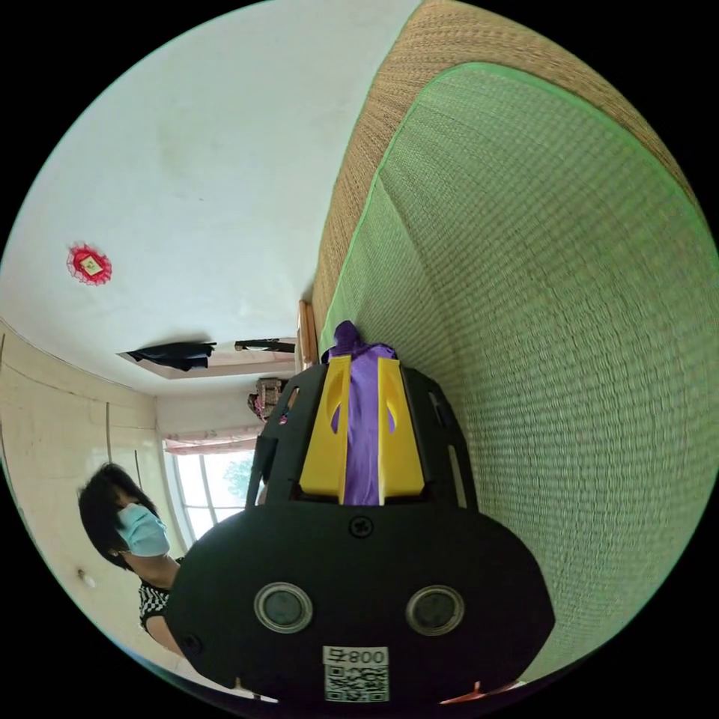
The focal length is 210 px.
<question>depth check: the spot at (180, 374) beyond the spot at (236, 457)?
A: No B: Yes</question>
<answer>A</answer>
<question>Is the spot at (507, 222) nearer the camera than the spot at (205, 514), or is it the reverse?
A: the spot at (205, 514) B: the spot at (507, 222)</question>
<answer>B</answer>
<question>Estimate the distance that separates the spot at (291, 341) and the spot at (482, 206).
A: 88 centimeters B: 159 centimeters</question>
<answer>B</answer>
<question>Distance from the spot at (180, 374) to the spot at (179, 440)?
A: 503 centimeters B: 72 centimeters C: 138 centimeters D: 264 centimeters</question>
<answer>C</answer>
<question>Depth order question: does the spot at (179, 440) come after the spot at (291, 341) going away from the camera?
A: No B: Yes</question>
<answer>B</answer>
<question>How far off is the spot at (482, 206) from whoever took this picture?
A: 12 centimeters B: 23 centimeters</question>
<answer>A</answer>
